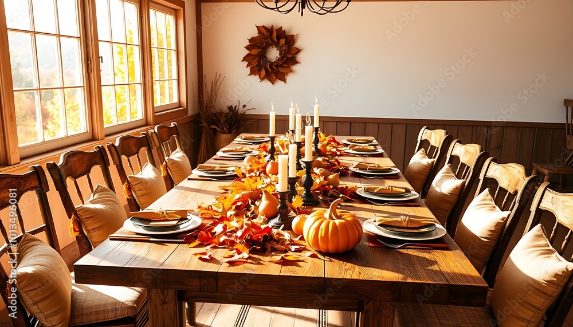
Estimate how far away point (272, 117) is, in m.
2.56
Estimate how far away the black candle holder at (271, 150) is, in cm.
268.9
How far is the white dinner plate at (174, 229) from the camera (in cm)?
174.4
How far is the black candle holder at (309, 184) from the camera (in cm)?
211.1
